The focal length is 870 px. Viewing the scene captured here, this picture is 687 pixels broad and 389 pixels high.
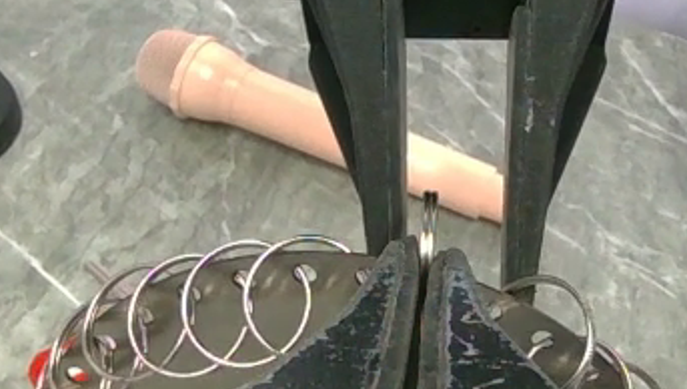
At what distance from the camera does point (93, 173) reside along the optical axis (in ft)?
1.609

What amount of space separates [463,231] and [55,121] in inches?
9.49

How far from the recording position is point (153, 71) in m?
0.508

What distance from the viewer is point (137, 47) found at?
57.7 centimetres

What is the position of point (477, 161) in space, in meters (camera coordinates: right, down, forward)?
(0.078, -0.019, 0.487)

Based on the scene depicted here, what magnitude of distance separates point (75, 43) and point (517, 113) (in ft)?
1.552

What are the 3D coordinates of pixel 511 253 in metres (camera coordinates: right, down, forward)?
(0.031, 0.011, 0.158)

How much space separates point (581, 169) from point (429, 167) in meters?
0.114

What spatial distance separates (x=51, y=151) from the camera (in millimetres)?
500

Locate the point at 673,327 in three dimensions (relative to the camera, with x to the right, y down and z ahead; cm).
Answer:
(17.6, 7.1, 44.3)

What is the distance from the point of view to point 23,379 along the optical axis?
39.5 centimetres

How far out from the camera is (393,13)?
151 millimetres

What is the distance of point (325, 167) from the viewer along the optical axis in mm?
511

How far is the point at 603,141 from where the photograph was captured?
55.4cm

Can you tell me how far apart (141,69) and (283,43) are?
11.7 cm

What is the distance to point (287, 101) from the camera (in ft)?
1.643
